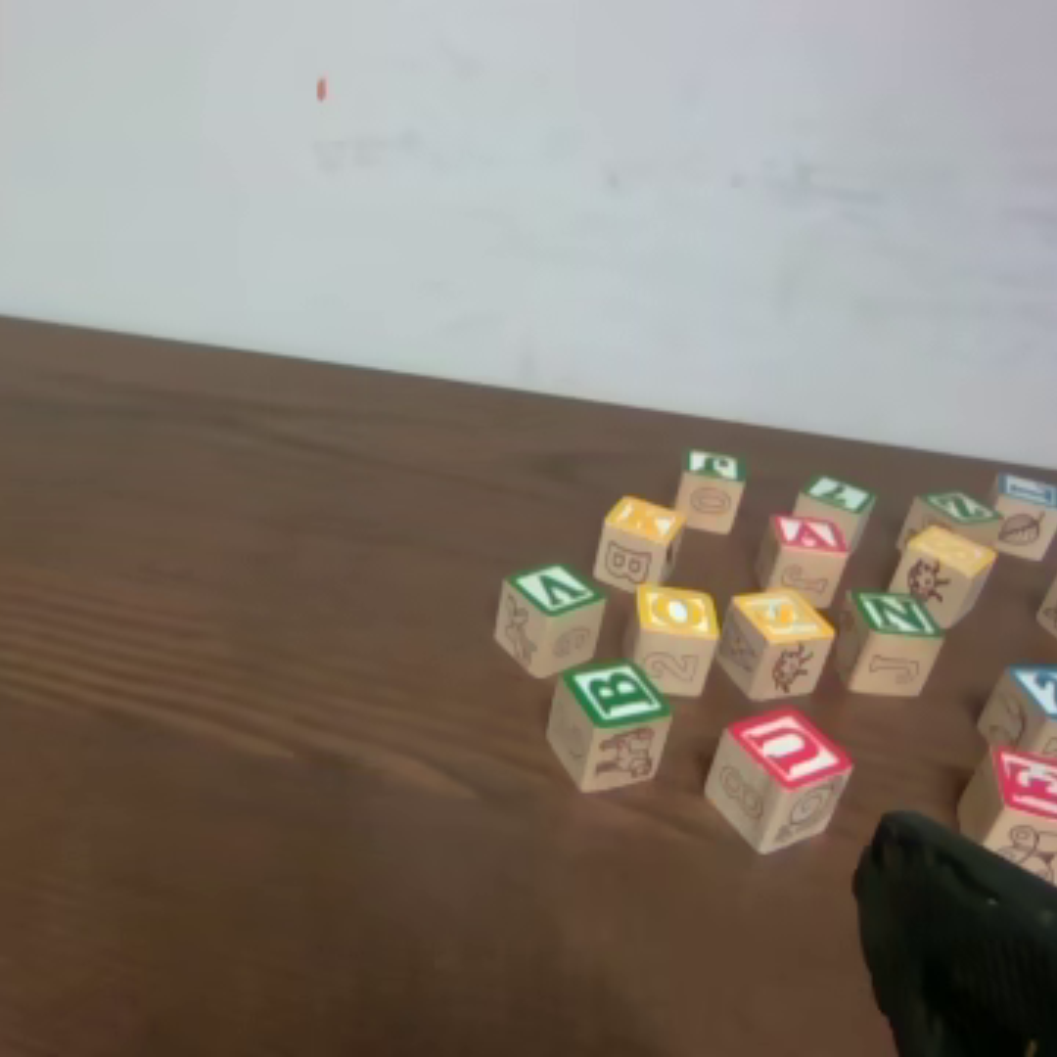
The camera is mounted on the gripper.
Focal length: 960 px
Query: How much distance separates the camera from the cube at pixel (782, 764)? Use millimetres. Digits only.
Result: 300
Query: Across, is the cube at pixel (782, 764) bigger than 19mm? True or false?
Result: true
